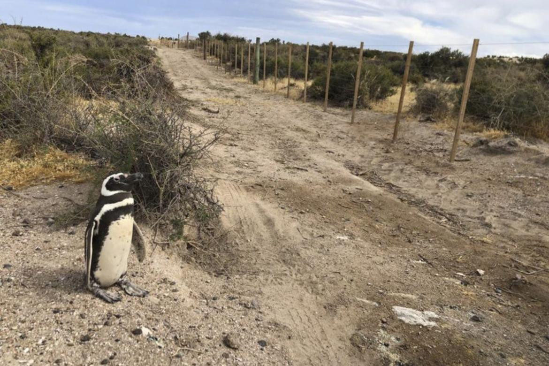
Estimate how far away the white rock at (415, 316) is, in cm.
339.8
